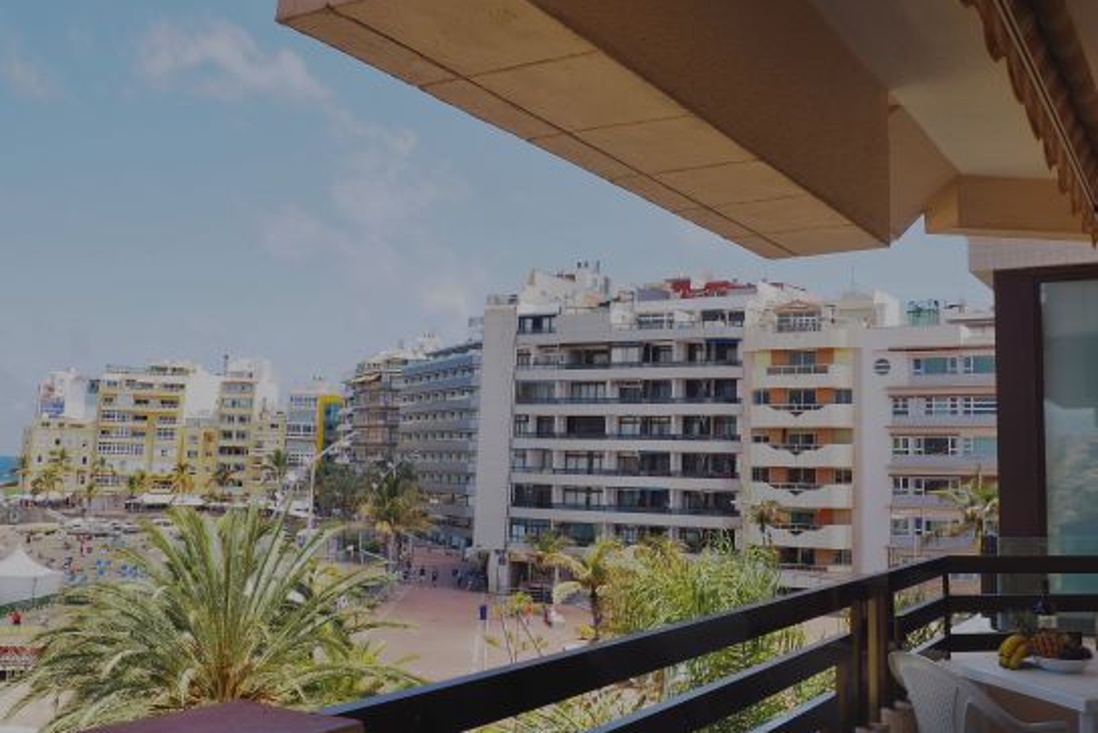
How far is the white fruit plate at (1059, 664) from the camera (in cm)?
336.9
